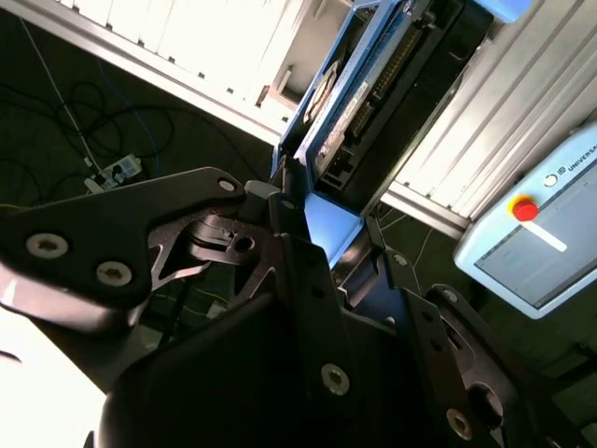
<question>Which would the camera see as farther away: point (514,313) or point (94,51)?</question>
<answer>point (514,313)</answer>
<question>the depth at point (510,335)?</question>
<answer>1.77 metres</answer>
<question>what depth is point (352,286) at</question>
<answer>0.13 metres</answer>
